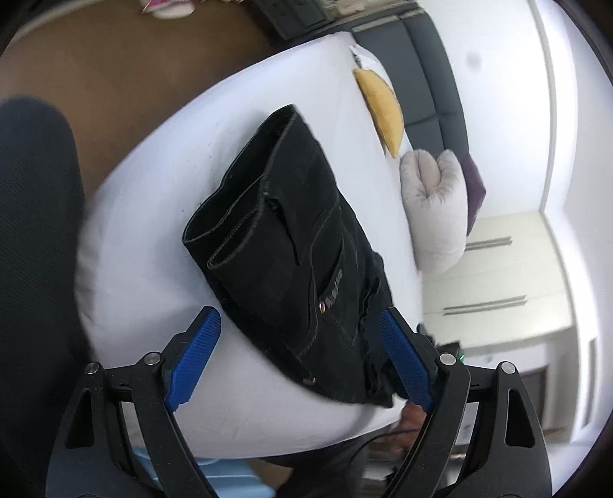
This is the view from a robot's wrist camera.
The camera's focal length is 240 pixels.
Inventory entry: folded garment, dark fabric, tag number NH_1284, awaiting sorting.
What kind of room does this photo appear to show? A bedroom
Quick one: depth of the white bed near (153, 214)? I'd say 13.4 cm.
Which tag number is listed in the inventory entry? NH_1284
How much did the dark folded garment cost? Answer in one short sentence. The photo doesn't show what the garment cost.
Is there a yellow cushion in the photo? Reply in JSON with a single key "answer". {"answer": "yes"}
